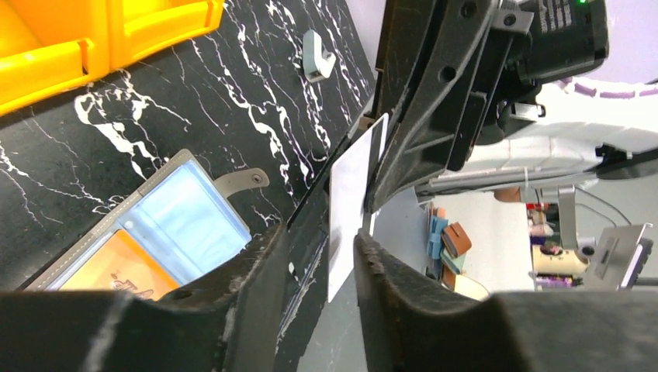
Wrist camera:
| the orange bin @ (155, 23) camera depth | 23.2 cm |
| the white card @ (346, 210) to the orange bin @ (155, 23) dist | 19.7 cm |
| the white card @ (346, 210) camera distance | 15.0 cm |
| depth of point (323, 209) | 47.5 cm |
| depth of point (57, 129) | 21.5 cm |
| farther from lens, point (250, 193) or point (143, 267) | point (250, 193) |
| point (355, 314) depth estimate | 51.4 cm |
